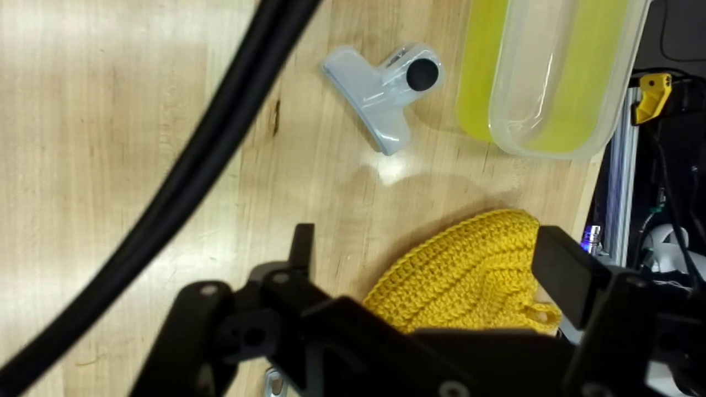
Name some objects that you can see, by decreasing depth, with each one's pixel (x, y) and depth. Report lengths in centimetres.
- yellow plastic container: [547, 78]; 35.9 cm
- yellow crocheted potholder: [476, 273]; 33.8 cm
- white plastic bag clip: [379, 95]; 28.3 cm

